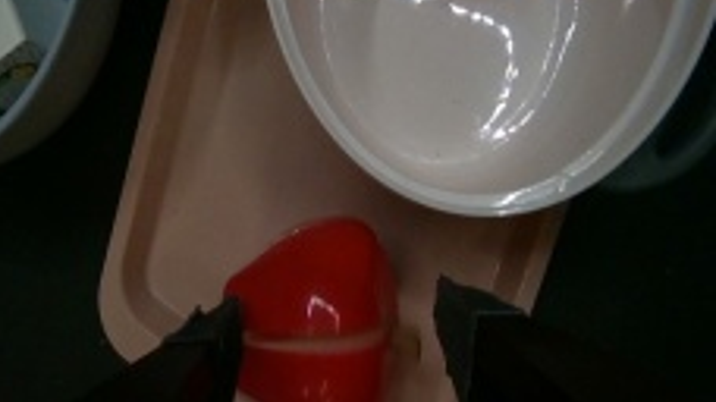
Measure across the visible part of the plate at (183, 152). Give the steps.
Real span ≈ 15.4 cm
Edges: (140, 125), (548, 261)
Span in the image = √((548 − 140)² + (261 − 125)²) = 430 px
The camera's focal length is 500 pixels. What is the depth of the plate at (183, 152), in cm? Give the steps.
Depth = focal length × real span / span in the image = 500 × 15.4 / 430 = 17.9 cm
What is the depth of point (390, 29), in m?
0.180
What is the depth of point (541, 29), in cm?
17.3
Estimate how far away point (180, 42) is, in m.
0.182
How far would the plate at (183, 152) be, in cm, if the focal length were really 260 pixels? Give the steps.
Depth = focal length × real span / span in the image = 260 × 15.4 / 430 = 9.3 cm
